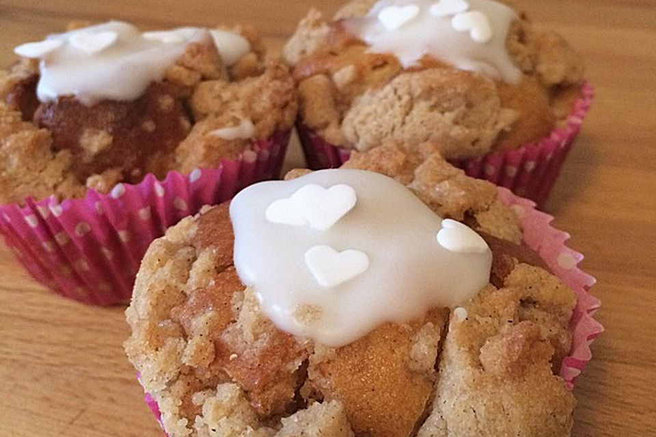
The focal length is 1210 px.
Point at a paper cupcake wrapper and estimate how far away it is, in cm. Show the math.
Location: (560, 269)
Opposite edges: (147, 395), (591, 276)
Apparent span = sqrt((591 - 147)^2 + (395 - 276)^2) = 460 px
Actual span: about 7.6 cm
Distance = focal length * actual span / apparent span = 1210 * 7.6 / 460 = 20.0 cm
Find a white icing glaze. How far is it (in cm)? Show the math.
Location: (349, 257)
Opposite edges: (234, 245), (488, 274)
Apparent span = sqrt((488 - 234)^2 + (274 - 245)^2) = 256 px
Actual span: about 3.7 cm
Distance = focal length * actual span / apparent span = 1210 * 3.7 / 256 = 17.5 cm
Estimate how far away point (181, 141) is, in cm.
21.7
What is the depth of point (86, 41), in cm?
22.1
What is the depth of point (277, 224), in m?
0.180
